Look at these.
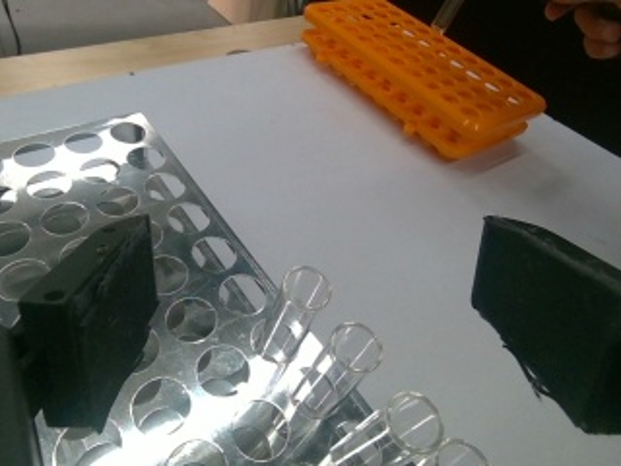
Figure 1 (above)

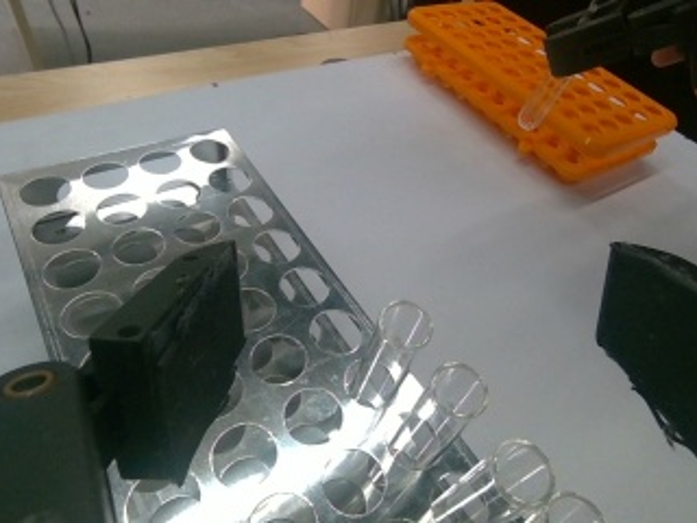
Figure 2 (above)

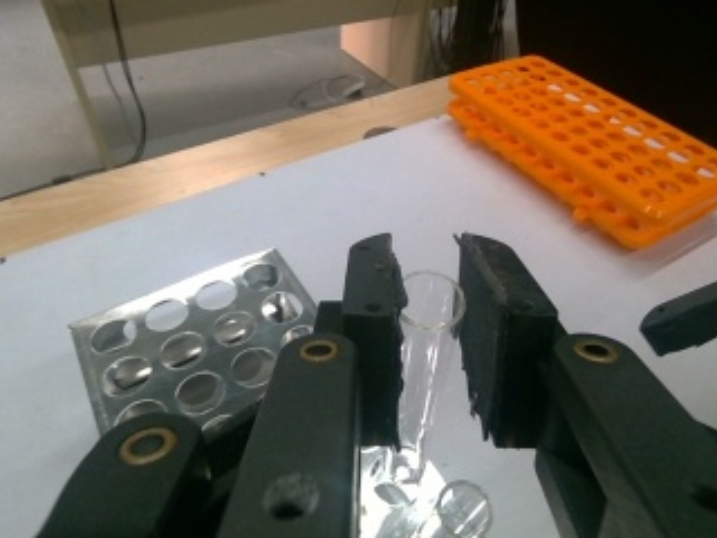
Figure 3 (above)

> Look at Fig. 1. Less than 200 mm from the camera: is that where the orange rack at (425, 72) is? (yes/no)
No
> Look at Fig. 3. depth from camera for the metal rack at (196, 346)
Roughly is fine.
213 mm
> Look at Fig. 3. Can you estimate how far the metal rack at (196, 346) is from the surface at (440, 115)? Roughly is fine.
429 mm
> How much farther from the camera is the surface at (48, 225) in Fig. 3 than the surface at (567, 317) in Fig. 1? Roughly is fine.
323 mm
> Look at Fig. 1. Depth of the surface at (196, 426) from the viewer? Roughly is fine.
132 mm
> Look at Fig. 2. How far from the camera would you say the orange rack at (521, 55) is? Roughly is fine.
434 mm
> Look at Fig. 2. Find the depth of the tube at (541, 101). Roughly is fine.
287 mm
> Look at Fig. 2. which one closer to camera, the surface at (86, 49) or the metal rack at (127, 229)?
The metal rack at (127, 229)
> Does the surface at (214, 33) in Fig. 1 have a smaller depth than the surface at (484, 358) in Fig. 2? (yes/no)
No
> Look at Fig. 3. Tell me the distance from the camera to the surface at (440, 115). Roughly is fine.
551 mm
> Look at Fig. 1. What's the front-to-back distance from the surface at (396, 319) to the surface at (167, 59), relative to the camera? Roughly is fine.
184 mm
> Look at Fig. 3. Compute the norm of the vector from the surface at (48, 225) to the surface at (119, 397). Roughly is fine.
273 mm
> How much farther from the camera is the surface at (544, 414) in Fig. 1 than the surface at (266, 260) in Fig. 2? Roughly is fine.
60 mm
